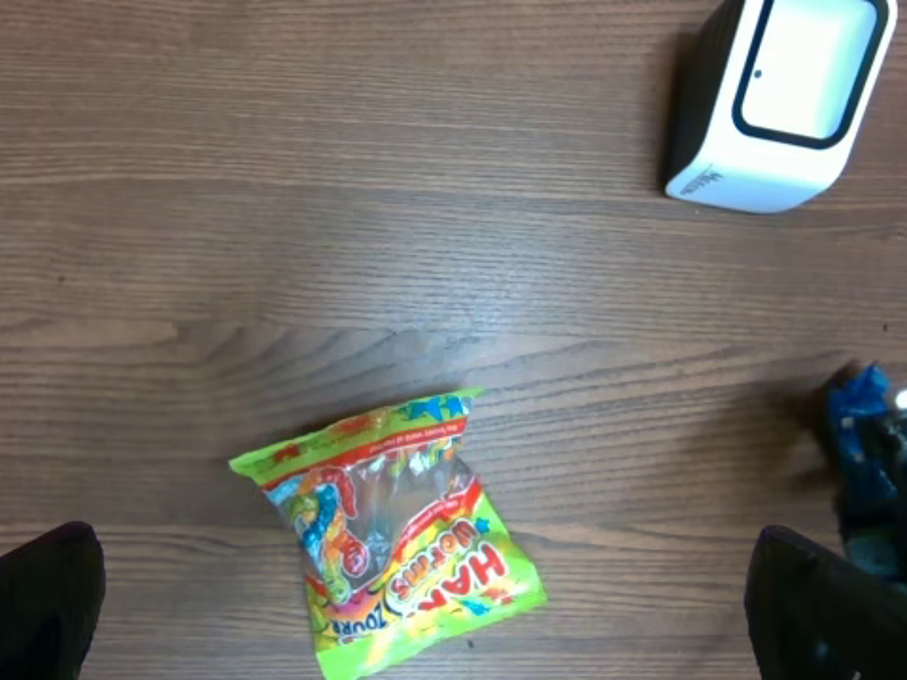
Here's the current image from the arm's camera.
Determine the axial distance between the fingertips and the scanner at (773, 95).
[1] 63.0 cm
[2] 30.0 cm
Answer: [2]
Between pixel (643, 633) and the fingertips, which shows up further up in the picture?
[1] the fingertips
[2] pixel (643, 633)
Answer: [1]
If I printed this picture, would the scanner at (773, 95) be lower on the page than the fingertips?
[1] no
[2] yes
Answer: [1]
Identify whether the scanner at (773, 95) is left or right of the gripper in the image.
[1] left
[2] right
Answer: [2]
